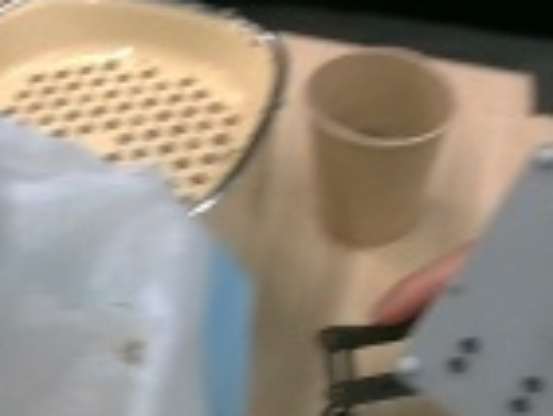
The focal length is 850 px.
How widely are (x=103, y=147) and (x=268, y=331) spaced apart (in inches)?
4.99

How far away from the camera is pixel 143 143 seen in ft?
1.171

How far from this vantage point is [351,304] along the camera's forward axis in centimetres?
43.0

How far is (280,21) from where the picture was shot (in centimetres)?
168.8

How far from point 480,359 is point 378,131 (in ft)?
0.703

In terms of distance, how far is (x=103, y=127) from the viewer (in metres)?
0.364

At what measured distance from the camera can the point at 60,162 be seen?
16.3cm

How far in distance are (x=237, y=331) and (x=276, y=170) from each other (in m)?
0.311

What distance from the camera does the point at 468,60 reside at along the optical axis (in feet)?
5.539

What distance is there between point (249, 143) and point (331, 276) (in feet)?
0.468

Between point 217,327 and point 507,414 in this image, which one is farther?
point 507,414

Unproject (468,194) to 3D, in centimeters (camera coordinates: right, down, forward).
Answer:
(10.8, -0.7, 49.3)

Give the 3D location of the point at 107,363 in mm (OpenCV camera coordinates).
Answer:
(-30, 28, 150)

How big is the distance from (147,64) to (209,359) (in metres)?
0.244

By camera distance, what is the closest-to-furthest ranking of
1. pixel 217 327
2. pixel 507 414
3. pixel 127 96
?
pixel 217 327 < pixel 507 414 < pixel 127 96

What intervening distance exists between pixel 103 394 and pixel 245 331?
0.051 meters

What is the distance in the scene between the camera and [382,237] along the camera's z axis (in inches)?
17.79

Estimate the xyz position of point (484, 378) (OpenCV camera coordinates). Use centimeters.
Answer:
(6.3, 5.2, 26.2)

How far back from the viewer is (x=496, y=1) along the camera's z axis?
1.590 meters

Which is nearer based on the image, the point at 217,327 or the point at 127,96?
the point at 217,327

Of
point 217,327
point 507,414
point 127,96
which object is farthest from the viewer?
point 127,96

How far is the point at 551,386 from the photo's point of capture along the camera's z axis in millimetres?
253
